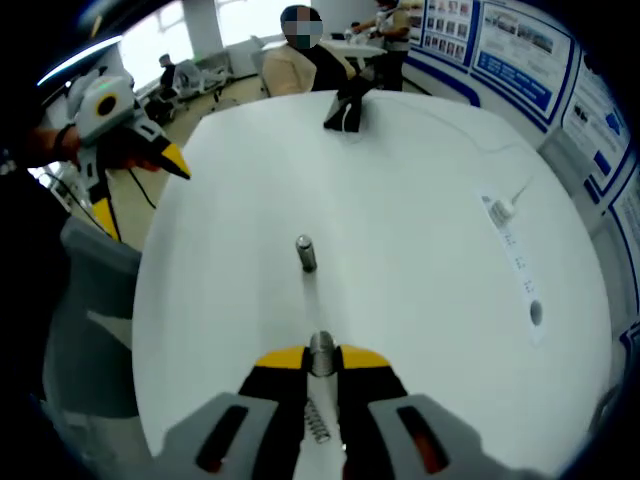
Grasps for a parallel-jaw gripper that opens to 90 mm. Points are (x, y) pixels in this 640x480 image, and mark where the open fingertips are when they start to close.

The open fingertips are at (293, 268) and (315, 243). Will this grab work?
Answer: Yes

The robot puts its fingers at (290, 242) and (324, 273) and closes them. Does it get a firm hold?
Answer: Yes

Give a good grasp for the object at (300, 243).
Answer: [[289, 261], [325, 252]]

